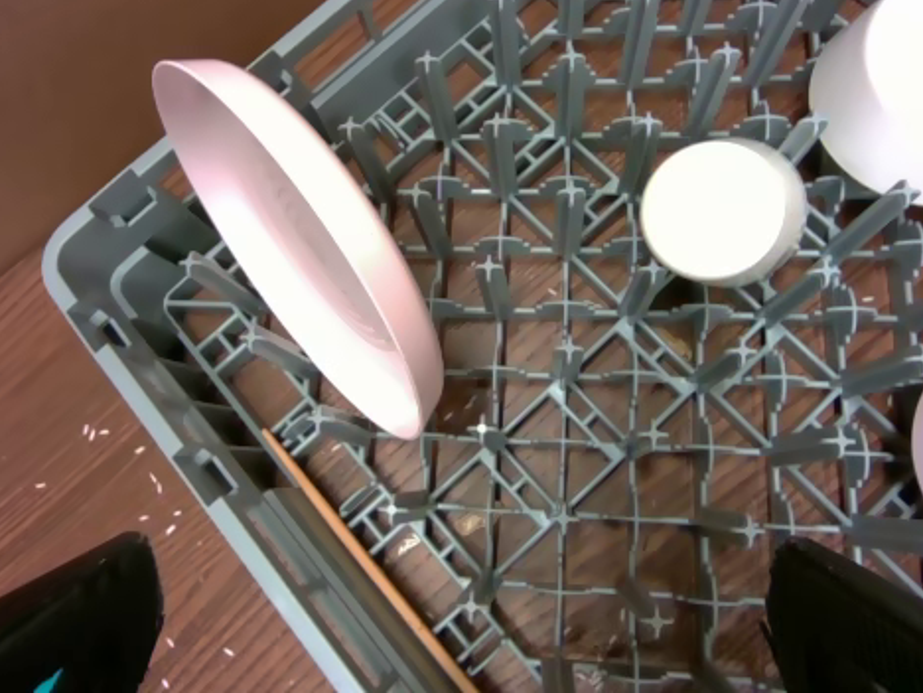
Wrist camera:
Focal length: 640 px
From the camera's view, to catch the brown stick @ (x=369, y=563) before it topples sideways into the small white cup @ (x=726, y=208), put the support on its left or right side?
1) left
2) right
2
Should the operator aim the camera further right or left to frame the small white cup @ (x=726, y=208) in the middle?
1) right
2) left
1
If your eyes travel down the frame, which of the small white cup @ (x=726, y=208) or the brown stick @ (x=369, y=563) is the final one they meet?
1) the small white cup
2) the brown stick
2
